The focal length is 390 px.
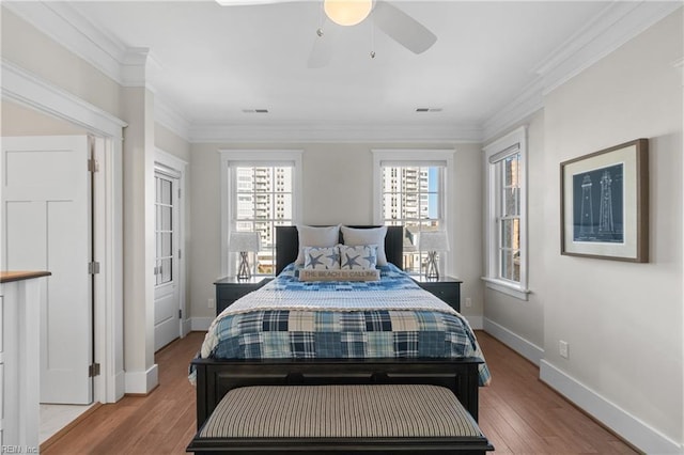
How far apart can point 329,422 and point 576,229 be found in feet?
7.40

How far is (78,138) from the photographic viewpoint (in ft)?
9.33

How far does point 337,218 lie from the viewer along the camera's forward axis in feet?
16.1

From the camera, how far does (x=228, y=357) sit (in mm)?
2182

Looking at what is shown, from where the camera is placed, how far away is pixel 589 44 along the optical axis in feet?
8.66

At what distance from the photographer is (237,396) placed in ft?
6.29

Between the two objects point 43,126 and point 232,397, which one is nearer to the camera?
point 232,397

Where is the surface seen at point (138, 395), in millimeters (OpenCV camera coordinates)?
(-1597, 1320, 3029)

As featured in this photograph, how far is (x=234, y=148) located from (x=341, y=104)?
1.63m

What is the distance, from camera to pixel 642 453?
7.23 ft

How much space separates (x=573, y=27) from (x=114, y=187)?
344cm

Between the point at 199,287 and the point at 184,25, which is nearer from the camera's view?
the point at 184,25

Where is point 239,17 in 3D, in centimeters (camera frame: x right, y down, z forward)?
(-64, -133, 244)

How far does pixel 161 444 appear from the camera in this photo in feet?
7.67

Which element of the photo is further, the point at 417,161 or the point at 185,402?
the point at 417,161

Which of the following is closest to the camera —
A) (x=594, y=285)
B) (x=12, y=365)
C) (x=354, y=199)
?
(x=12, y=365)

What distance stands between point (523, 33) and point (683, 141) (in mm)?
1234

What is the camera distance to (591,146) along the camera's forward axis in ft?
8.77

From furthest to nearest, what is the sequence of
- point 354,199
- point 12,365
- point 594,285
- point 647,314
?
point 354,199
point 594,285
point 647,314
point 12,365

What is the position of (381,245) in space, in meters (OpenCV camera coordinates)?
(0.45, 0.20, 4.46)

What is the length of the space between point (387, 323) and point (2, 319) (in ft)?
6.20

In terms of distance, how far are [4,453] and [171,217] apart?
9.84ft

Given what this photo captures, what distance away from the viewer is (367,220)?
4.92 metres
